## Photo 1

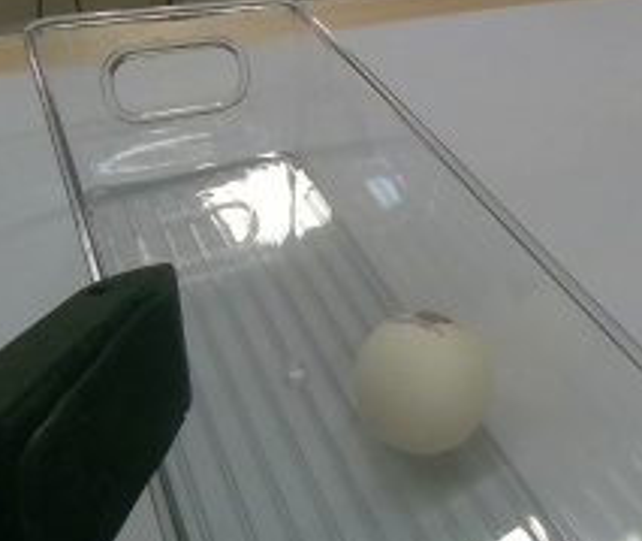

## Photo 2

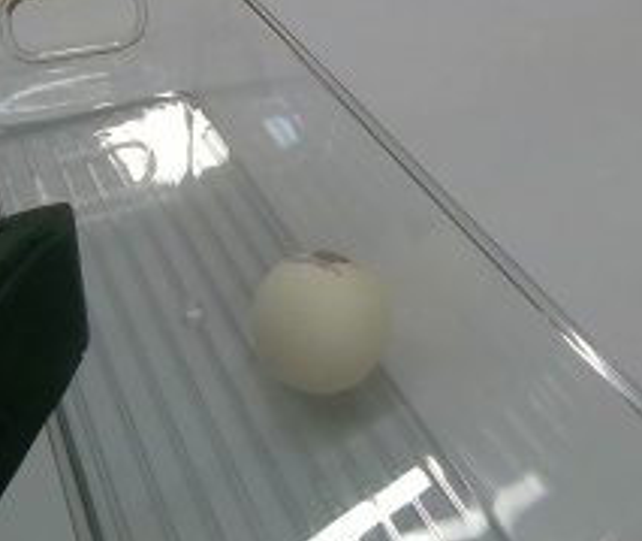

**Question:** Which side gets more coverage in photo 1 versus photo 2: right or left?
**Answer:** left

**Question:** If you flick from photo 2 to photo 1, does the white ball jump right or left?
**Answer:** right

